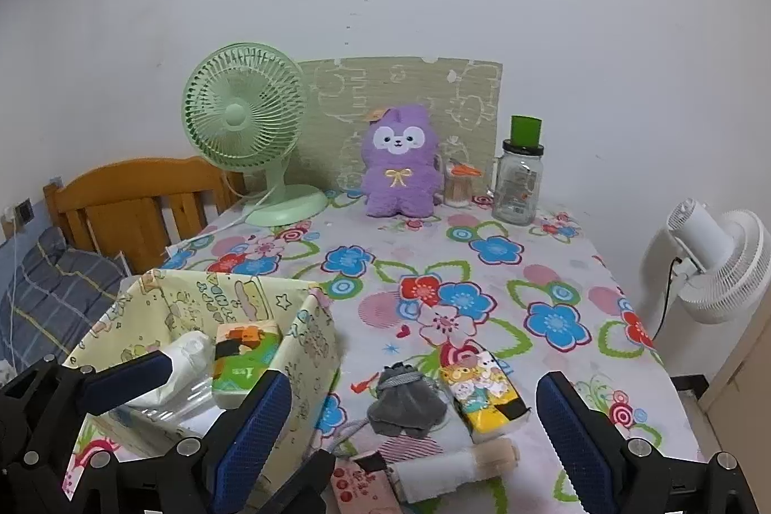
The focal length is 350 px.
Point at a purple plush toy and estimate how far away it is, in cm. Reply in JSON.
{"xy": [401, 180], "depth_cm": 57.5}
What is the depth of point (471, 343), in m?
0.34
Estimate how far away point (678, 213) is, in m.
0.58
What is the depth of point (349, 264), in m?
0.48
